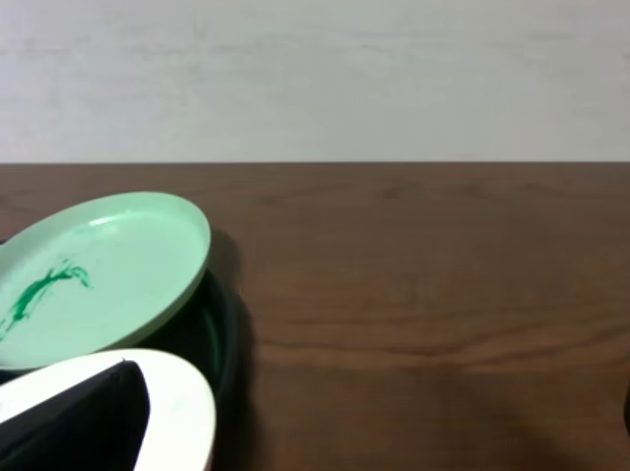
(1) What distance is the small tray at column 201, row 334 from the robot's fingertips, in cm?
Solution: 29.1 centimeters.
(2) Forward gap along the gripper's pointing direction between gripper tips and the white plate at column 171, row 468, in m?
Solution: 0.096 meters.
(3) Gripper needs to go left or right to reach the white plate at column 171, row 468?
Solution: Left.
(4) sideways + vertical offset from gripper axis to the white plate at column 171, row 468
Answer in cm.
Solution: Left: 10.4 centimeters, then down: 13.9 centimeters.
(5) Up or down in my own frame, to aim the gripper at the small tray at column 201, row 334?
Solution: Down.
